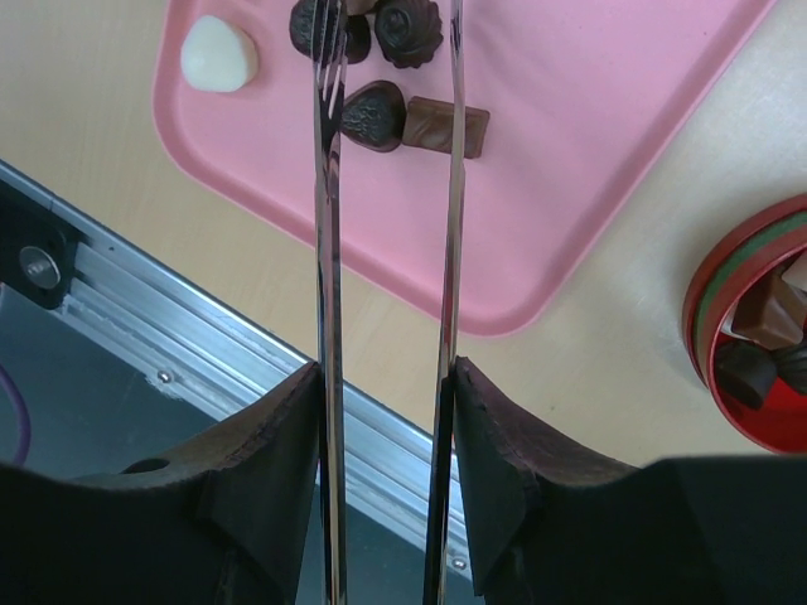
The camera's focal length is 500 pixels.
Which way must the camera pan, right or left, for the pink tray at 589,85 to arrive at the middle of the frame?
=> right
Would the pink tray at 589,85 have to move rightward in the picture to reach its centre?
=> no
